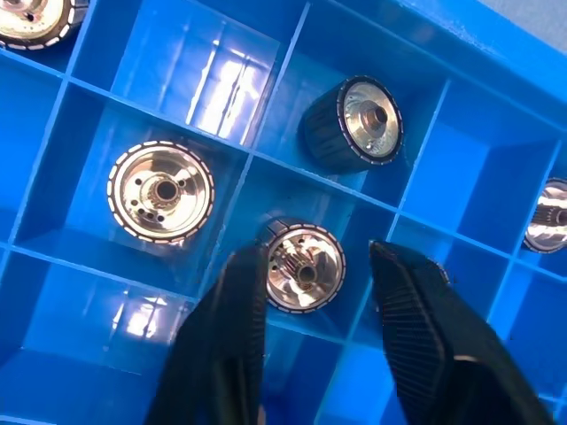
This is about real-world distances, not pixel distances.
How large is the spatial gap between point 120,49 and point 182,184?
2.40 inches

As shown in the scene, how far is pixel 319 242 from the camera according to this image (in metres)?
0.145

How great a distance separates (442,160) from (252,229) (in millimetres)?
104

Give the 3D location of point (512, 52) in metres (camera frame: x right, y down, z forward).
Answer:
(0.079, -0.055, 0.117)

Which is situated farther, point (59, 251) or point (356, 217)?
point (356, 217)

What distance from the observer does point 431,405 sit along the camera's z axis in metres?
0.064

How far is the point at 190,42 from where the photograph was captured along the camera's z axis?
0.150 meters

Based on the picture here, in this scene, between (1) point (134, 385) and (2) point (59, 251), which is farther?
(1) point (134, 385)

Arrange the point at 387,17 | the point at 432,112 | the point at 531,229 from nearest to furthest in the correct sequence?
the point at 387,17 → the point at 432,112 → the point at 531,229

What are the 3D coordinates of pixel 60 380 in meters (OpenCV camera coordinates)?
(-0.088, 0.067, 0.140)

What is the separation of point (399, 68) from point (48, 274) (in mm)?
168

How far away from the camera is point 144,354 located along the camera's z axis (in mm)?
160

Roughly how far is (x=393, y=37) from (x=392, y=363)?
0.106 meters

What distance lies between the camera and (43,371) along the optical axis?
141mm

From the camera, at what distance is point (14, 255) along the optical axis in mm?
111

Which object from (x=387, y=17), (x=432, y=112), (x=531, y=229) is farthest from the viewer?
(x=531, y=229)

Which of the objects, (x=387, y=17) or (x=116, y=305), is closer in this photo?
(x=387, y=17)

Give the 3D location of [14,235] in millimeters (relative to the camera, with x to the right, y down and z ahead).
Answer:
(-81, 7, 106)

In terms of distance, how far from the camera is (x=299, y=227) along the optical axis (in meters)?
0.143

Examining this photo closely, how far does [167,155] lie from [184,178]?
0.41 inches

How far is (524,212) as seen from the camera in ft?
0.505

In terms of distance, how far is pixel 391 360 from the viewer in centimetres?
8.2

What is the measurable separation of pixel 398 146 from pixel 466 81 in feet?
0.112
